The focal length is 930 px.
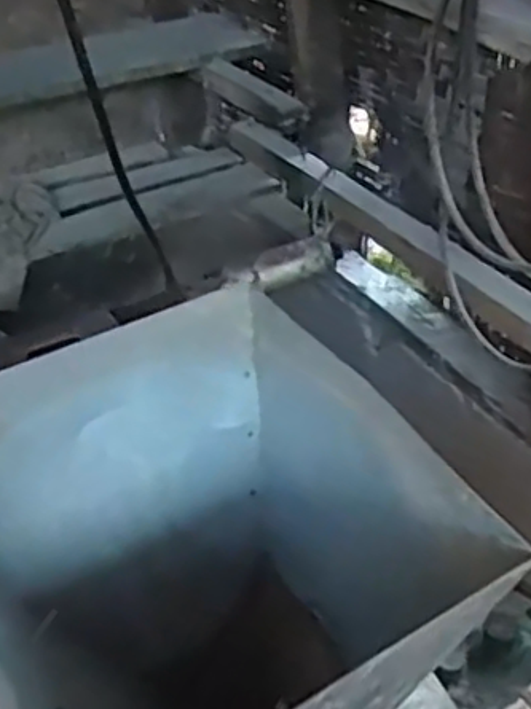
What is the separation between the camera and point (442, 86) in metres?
1.22

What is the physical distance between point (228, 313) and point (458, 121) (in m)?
0.73

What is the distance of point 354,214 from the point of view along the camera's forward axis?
5.342ft

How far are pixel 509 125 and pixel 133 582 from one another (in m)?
0.97

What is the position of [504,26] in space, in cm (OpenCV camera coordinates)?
(29.4, -40.4, 111.1)

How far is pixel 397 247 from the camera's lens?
1.63m

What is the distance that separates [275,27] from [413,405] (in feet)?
2.73

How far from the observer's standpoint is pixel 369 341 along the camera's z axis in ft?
5.79

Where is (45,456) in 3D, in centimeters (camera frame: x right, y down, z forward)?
(-13.3, 6.1, 56.9)

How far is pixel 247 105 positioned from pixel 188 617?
126.0 cm

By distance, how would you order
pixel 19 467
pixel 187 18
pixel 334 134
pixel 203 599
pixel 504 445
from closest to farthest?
pixel 19 467 < pixel 203 599 < pixel 504 445 < pixel 334 134 < pixel 187 18

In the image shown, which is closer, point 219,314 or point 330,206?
point 219,314

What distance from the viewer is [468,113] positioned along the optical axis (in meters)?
1.23

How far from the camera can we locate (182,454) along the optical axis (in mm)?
611

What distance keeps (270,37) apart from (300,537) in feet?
4.83

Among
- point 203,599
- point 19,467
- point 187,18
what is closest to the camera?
point 19,467

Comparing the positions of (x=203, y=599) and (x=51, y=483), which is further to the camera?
(x=203, y=599)

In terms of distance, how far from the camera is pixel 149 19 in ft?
7.15

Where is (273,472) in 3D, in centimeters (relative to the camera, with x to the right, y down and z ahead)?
(0.5, 7.8, 62.1)

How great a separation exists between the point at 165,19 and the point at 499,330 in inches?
51.89

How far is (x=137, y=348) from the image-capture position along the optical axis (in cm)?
57.8

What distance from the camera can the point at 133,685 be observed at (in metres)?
0.63

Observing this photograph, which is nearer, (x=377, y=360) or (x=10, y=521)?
(x=10, y=521)
